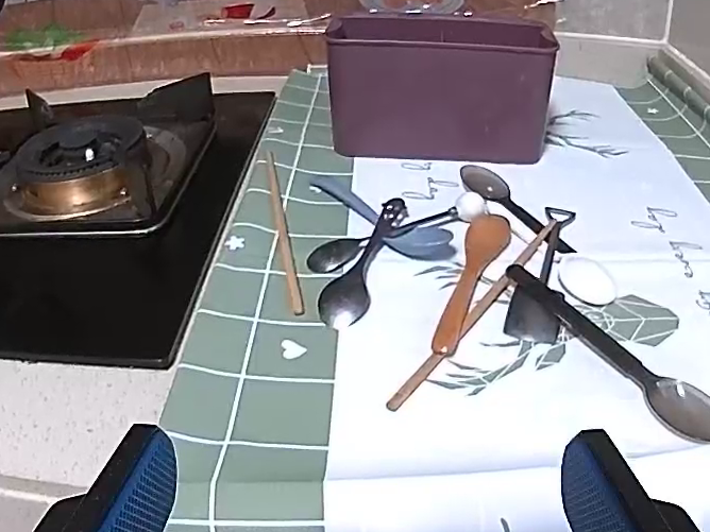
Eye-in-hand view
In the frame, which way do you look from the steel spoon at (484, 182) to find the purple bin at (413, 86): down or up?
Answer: up
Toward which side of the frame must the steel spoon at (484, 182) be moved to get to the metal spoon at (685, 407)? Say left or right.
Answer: right
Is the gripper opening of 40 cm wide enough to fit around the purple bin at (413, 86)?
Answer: yes
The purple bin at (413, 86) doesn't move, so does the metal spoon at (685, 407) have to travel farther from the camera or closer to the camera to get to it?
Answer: farther
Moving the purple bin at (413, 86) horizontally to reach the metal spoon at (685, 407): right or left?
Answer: right
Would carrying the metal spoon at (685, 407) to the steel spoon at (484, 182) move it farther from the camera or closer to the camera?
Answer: farther
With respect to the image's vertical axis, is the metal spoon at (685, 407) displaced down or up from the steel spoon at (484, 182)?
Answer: down
